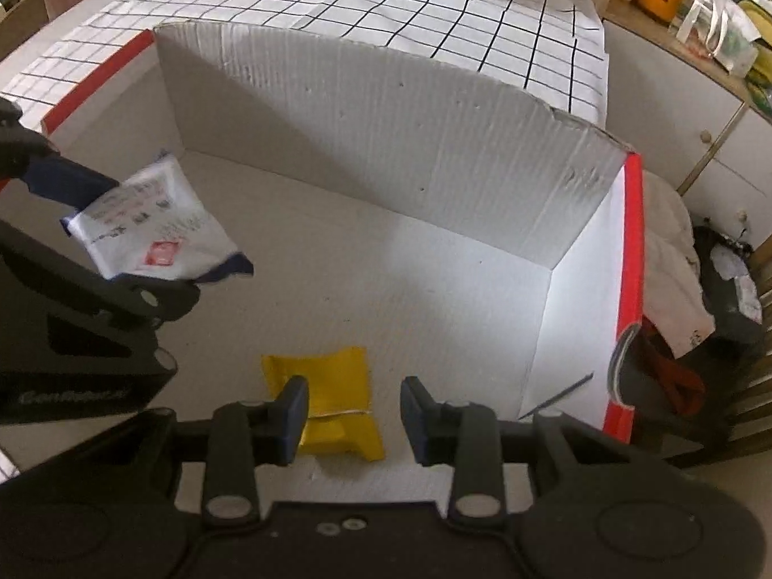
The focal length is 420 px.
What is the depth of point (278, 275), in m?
0.242
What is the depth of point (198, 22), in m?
0.195
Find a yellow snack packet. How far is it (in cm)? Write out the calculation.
Pixel: (334, 400)
Edge pixels: (313, 355), (331, 454)
Span in the image = sqrt((331 - 313)^2 + (454 - 355)^2) = 101 px
True span: about 4.8 cm
Depth = focal length * true span / span in the image = 420 * 4.8 / 101 = 20.0 cm
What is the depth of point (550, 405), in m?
0.163
